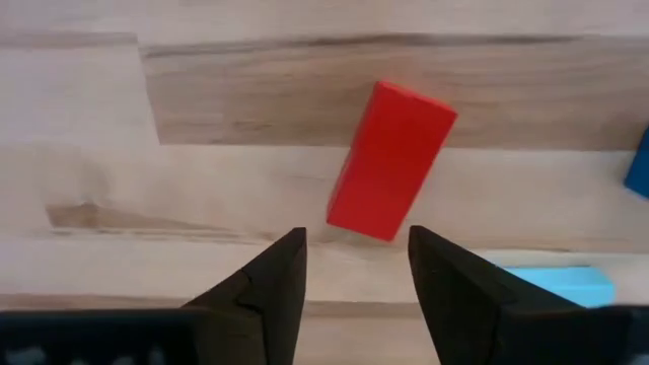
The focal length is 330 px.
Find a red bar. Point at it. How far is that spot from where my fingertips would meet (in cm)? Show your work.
Where the fingertips would meet: at (362, 239), depth ≈ 10.9 cm
Red bar: at (390, 161), depth ≈ 13.3 cm
Forward = object depth − fingertip depth = 13.3 − 10.9 = 2.4 cm
Right of the fingertips ≈ 1.4 cm
Down from the fingertips ≈ -2.7 cm
Total distance = √(forward² + right² + down²) = √(2.4² + 1.4² + (-2.7)²) = 3.9 cm
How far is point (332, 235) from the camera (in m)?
0.16
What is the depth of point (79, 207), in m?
0.16
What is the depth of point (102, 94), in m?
0.14
